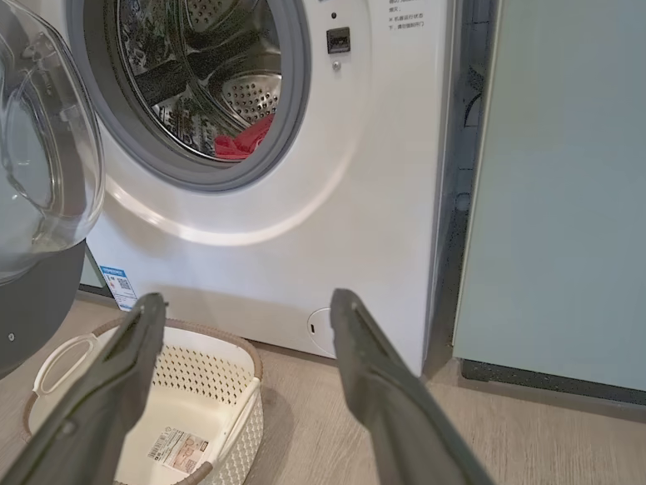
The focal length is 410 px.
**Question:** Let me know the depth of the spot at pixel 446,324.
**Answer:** Close to 64.4 centimetres.

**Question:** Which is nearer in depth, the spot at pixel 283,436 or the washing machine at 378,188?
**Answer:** Looks like the washing machine at 378,188.

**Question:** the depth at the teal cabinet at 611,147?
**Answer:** The depth is 38.6 centimetres.

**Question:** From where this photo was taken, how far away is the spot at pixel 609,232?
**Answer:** The camera is 43.0 centimetres from the spot at pixel 609,232.

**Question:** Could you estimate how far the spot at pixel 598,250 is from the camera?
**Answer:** 44.4 centimetres from the camera.

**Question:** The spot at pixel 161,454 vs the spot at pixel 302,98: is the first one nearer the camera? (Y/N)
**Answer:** N

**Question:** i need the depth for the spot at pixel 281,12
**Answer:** Roughly 39.1 centimetres from the viewpoint.

